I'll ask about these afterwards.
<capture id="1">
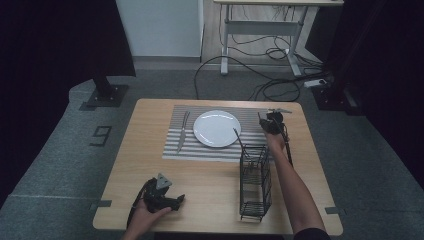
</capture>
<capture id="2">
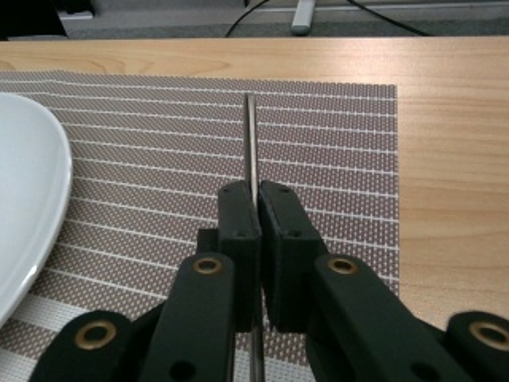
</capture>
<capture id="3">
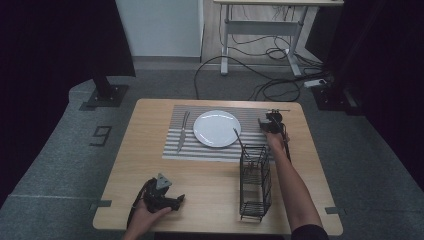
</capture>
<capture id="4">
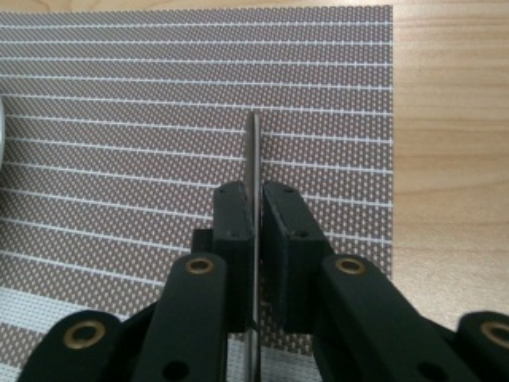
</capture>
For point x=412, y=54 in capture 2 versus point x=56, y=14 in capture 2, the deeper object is point x=56, y=14 in capture 2.
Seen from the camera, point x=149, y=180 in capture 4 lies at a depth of 0.133 m.
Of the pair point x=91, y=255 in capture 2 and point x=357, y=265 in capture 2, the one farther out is point x=91, y=255 in capture 2.
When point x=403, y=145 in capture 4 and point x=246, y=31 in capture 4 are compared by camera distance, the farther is point x=246, y=31 in capture 4.
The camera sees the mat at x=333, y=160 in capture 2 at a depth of 0.172 m.
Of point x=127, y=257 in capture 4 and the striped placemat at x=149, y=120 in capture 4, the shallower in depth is point x=127, y=257 in capture 4.
